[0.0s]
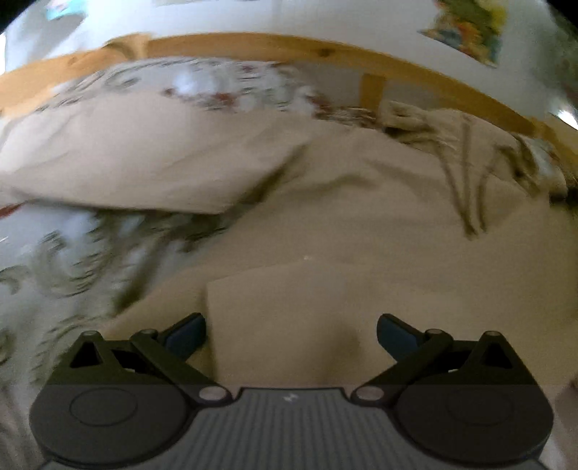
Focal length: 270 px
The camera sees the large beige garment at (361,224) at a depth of 26.8 centimetres.
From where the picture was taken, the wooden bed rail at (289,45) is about 41.0 centimetres away.
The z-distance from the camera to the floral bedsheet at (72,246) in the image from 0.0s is 15.8 centimetres.
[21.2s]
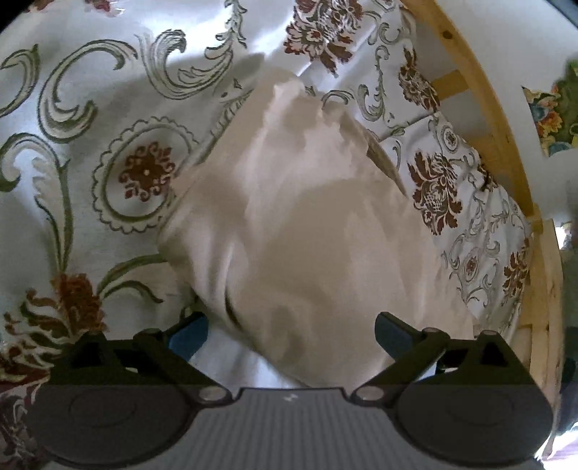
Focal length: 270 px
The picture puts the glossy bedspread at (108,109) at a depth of 11.1 centimetres.
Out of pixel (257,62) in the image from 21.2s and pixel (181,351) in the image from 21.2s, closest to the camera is pixel (181,351) in the image from 21.2s.
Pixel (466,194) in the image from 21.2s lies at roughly 45.2 centimetres from the camera.
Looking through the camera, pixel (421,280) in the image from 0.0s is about 23.3 centimetres away.
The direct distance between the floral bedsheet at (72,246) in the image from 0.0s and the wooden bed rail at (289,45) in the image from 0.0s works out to 49.6 centimetres.
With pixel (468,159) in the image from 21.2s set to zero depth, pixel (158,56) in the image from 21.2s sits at -36.3 centimetres.
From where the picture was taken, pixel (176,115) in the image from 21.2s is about 15.3 centimetres away.
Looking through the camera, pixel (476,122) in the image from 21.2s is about 47.7 centimetres away.
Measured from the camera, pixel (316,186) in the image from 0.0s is 27.7 centimetres away.
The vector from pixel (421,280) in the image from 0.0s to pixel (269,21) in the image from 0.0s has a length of 57.0 centimetres.
